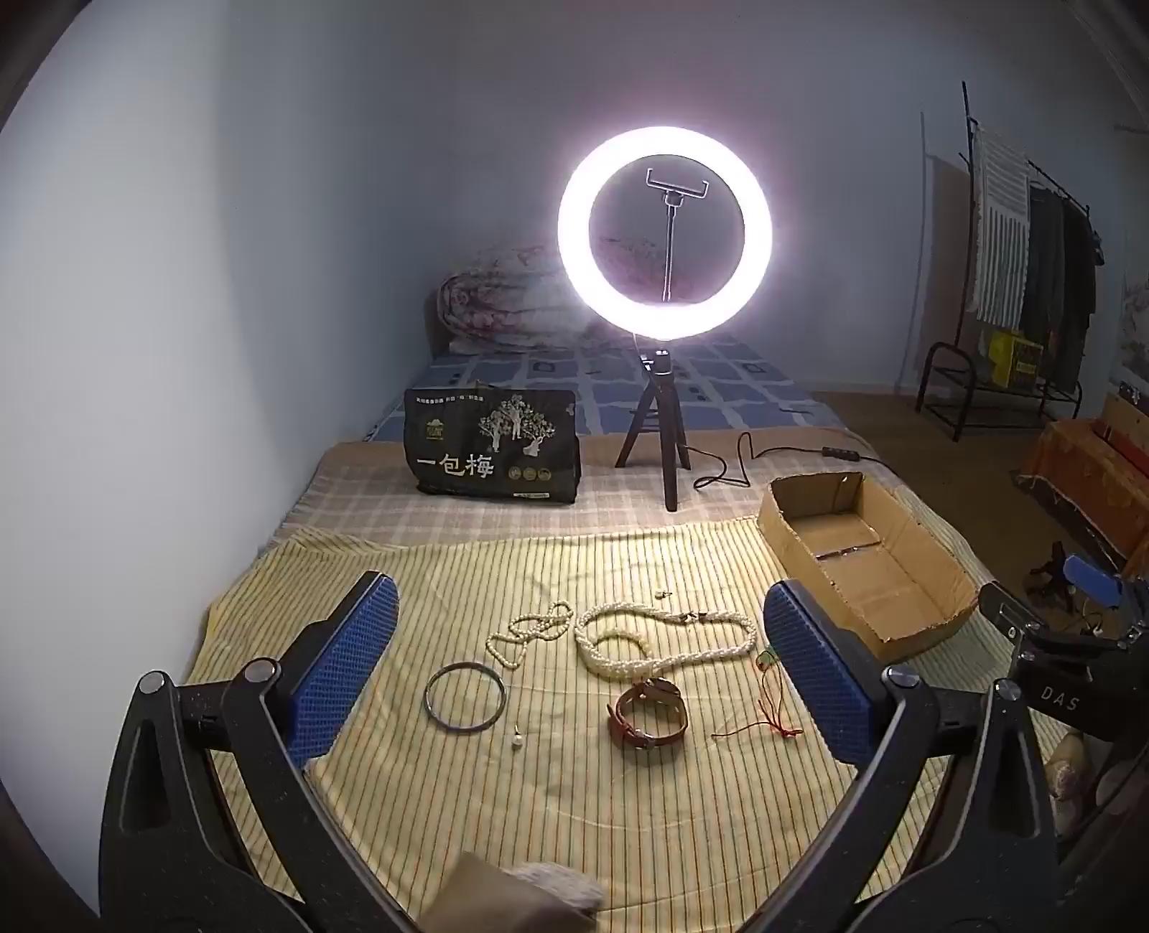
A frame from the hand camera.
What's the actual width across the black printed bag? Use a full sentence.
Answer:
The true width of the black printed bag is 0.144 metres.
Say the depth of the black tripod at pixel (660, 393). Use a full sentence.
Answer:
In this image, the depth of the black tripod at pixel (660, 393) is roughly 0.559 metres.
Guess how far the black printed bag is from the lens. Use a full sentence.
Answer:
Looking through the camera, the black printed bag is about 0.568 metres away.
